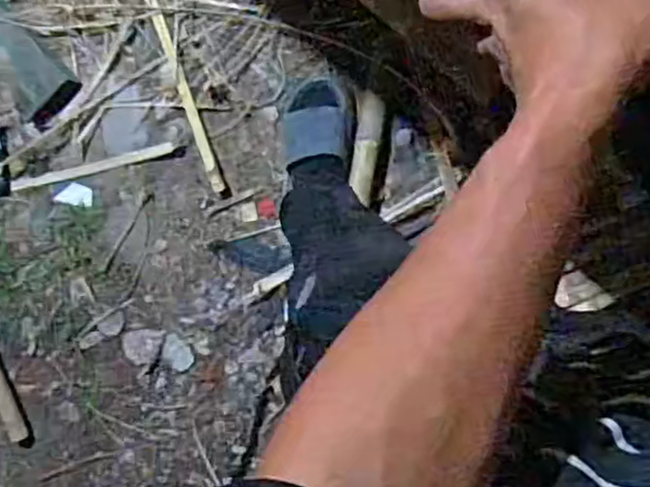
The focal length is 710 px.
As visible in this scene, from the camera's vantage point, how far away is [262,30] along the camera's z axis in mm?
1224

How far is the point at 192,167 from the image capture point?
1.266m

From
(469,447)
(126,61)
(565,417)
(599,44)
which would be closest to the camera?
(469,447)

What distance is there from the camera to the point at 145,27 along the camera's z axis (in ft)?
4.036

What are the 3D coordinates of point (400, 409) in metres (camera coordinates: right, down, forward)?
(0.027, 0.060, 0.269)

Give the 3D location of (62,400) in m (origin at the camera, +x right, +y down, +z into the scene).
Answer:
(-0.488, 0.292, 1.313)

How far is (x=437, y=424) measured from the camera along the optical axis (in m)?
0.273

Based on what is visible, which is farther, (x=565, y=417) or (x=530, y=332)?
(x=565, y=417)

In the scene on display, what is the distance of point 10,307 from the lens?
1.305 metres

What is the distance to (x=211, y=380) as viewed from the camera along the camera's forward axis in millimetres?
1301

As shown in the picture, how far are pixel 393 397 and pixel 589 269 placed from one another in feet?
0.670

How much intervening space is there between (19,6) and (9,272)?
49.9 centimetres

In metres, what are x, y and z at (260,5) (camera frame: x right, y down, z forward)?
(-0.113, -0.417, 1.217)

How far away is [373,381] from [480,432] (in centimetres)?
4.9

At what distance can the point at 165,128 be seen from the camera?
1.251 metres

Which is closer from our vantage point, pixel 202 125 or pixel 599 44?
pixel 599 44

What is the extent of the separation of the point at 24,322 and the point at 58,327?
6.6cm

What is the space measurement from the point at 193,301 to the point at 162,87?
0.394 m

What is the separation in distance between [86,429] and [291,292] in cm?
46.0

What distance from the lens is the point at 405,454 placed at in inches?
10.53

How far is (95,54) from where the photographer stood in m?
1.243

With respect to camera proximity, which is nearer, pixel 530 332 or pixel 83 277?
pixel 530 332

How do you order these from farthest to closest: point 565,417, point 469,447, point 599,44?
point 565,417 > point 599,44 > point 469,447
